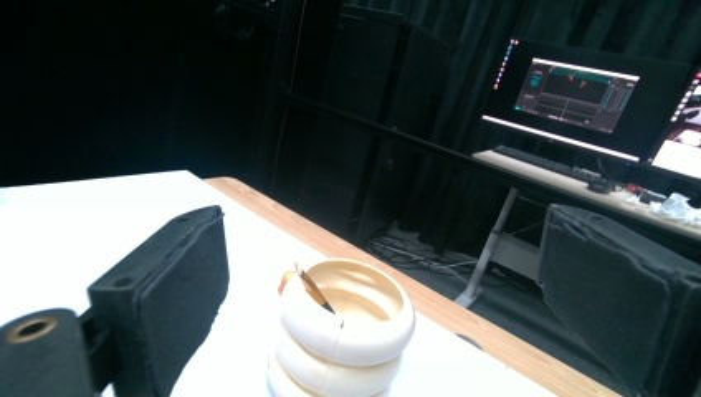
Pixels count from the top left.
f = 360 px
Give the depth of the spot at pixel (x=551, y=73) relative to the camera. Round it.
Roughly 1.4 m

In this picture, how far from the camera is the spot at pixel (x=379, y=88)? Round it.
Roughly 1.6 m

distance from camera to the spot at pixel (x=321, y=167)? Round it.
Roughly 1.7 m

